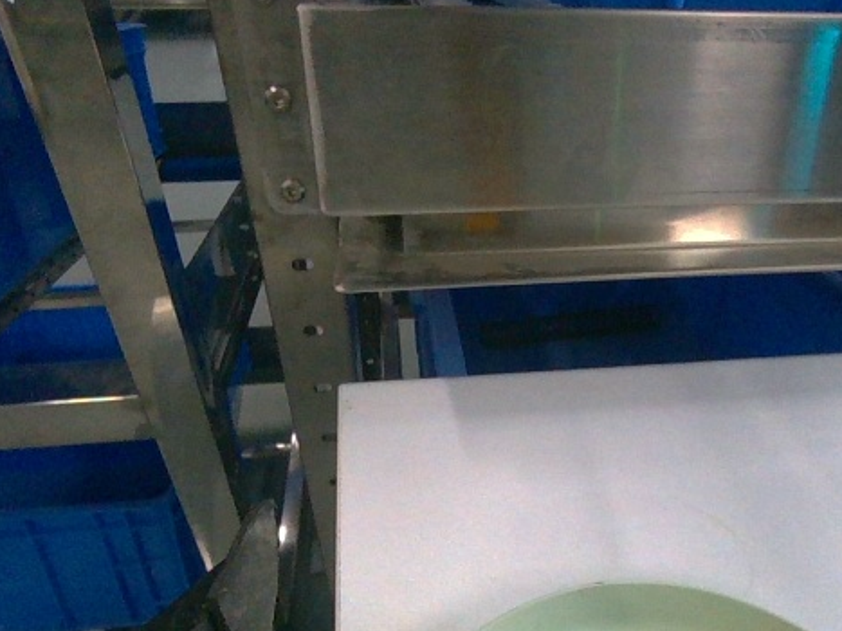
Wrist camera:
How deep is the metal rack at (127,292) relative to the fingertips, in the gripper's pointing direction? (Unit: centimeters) 30.1
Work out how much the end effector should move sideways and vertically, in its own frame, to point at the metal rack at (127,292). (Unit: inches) left 8.3 / down 2.9
